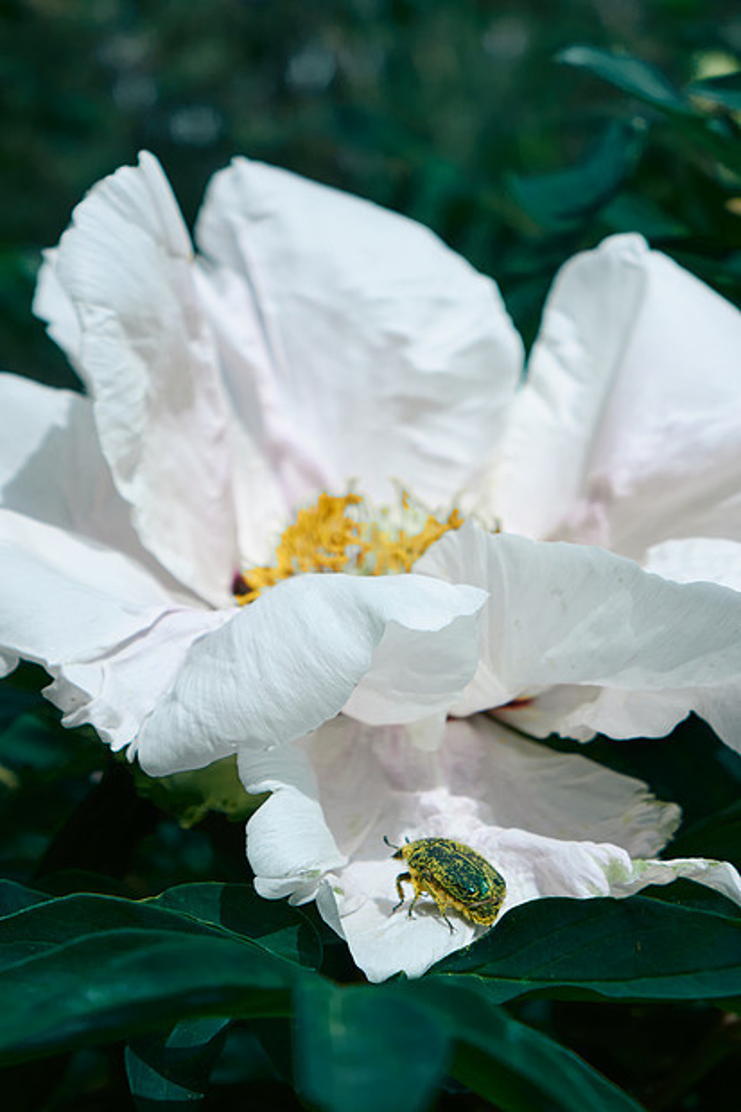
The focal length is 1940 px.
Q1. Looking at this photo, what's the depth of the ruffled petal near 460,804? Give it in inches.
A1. 10.7 in

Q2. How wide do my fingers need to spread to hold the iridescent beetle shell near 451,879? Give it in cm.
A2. 0.9 cm

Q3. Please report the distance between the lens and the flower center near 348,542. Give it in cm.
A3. 33.8 cm

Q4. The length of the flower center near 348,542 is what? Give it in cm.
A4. 4.1 cm

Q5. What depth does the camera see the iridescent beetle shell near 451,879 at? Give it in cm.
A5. 24.3 cm

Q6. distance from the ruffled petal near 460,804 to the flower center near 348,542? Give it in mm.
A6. 77 mm

